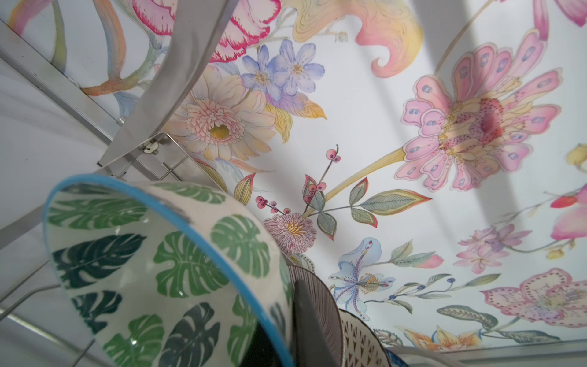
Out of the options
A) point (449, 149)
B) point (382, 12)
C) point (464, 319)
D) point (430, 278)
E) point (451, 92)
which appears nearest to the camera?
point (382, 12)

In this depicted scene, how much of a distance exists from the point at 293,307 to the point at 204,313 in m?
0.08

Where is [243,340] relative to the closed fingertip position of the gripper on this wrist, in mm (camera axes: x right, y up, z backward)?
(-23, -38, -22)

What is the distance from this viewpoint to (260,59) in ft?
0.65

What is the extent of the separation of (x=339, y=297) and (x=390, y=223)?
206mm

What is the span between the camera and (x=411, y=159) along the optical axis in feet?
0.79

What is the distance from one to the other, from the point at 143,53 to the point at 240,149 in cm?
12.9

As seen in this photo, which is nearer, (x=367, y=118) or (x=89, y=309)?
(x=89, y=309)

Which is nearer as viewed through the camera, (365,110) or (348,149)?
(365,110)

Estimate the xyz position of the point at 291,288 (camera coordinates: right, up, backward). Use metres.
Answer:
(0.002, -0.041, -0.079)

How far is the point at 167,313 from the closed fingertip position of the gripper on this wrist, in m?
0.08

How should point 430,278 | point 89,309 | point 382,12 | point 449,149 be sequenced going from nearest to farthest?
point 89,309 → point 382,12 → point 449,149 → point 430,278

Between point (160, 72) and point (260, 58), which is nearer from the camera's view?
point (160, 72)

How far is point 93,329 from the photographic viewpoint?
105mm

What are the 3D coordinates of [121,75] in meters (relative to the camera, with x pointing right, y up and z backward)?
(-0.174, 0.097, -0.216)

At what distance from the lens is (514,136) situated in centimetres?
21.0

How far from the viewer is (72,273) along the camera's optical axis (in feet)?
0.32

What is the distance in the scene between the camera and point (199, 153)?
10.19 inches

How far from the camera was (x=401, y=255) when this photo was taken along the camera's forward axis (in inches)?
13.06

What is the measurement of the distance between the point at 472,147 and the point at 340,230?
0.19 meters

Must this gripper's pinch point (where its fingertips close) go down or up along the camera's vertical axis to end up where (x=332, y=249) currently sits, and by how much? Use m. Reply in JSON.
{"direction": "down", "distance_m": 0.066}

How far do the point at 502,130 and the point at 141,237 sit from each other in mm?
325

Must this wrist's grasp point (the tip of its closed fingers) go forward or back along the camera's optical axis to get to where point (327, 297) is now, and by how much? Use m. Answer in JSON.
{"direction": "forward", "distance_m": 0.063}

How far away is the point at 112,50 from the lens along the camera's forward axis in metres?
0.20

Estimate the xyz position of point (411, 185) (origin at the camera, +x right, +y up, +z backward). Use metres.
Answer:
(0.158, -0.014, -0.259)

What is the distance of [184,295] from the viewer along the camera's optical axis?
128mm

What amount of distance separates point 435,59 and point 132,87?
11.93 inches
